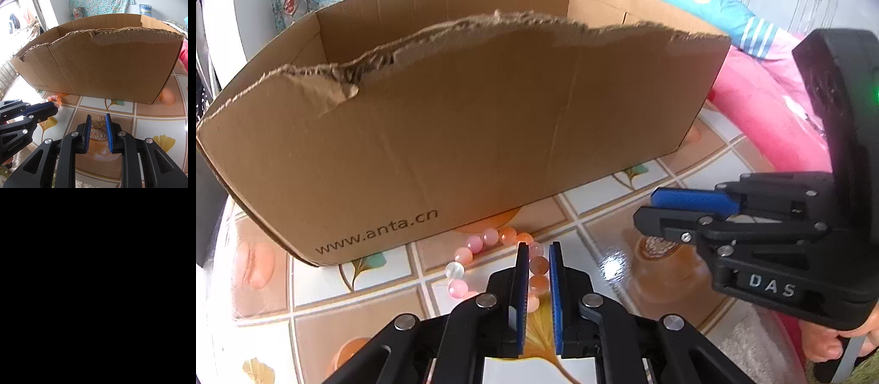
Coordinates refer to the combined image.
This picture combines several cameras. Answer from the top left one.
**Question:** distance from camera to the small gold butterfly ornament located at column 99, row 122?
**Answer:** It's about 0.128 m away.

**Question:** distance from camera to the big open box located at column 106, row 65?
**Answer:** It's about 0.087 m away.

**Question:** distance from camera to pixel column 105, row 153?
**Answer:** It's about 0.099 m away.

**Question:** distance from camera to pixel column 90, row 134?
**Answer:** It's about 0.119 m away.

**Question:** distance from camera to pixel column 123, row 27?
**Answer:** It's about 0.199 m away.

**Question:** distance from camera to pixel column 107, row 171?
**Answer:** It's about 0.083 m away.

